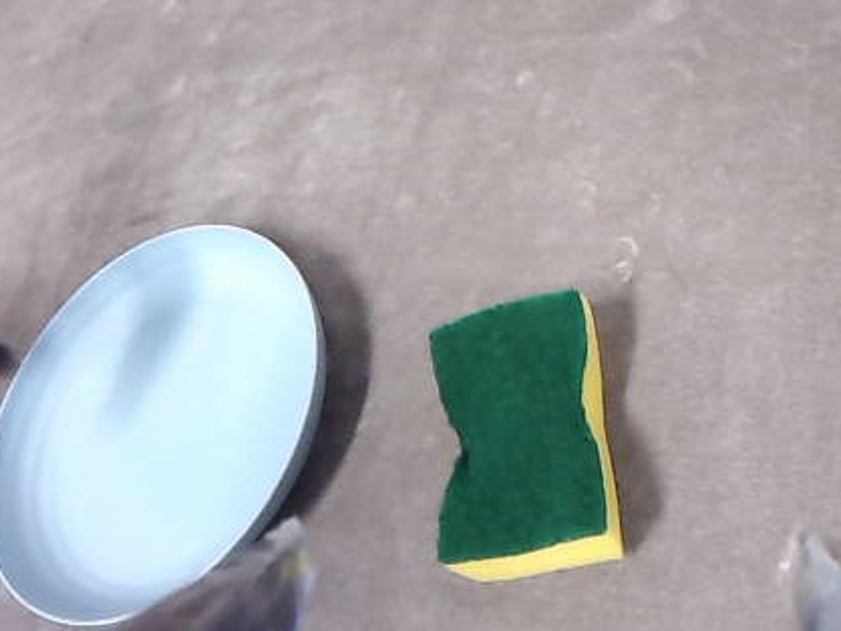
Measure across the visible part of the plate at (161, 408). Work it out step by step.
Physical size ≈ 20.1 cm
Edges: (32, 610), (275, 247)
Apparent size = √((275 − 32)² + (610 − 247)²) = 437 px
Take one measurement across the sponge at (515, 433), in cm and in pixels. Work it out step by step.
Physical size ≈ 10.4 cm
Edges: (499, 305), (534, 574)
Apparent size = √((534 − 499)² + (574 − 305)²) = 271 px
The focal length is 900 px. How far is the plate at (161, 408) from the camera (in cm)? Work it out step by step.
Distance = focal length × physical size / apparent size = 900 × 20.1 / 437 = 41.4 cm
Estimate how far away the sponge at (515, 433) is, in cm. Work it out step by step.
Distance = focal length × physical size / apparent size = 900 × 10.4 / 271 = 34.5 cm
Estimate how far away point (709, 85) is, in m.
0.403
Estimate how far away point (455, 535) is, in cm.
33.2
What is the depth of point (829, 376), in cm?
33.0
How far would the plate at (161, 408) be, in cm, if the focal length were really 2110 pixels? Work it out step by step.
Distance = focal length × physical size / apparent size = 2110 × 20.1 / 437 = 97.1 cm
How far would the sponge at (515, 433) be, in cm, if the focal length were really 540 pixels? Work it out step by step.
Distance = focal length × physical size / apparent size = 540 × 10.4 / 271 = 20.7 cm
